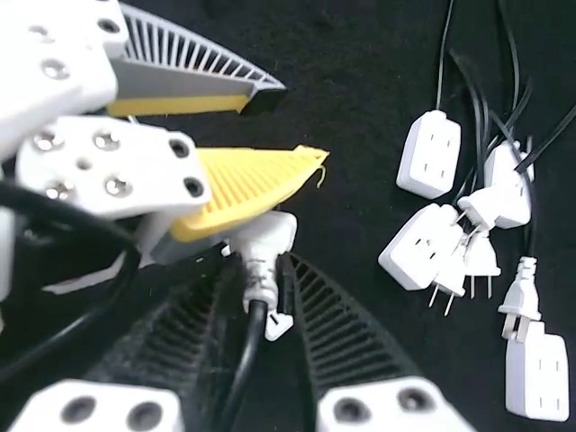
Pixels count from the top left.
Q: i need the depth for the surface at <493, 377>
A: roughly 0.260 m
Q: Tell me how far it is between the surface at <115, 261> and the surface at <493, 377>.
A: roughly 0.259 m
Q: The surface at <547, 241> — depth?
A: roughly 0.286 m
